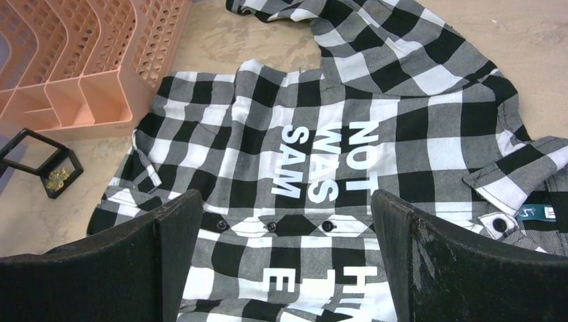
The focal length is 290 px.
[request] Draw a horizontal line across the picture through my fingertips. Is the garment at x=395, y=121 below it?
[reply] no
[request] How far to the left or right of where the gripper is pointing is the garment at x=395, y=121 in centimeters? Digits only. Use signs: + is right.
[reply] +12.7
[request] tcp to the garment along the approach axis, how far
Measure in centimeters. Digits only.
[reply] 17.5
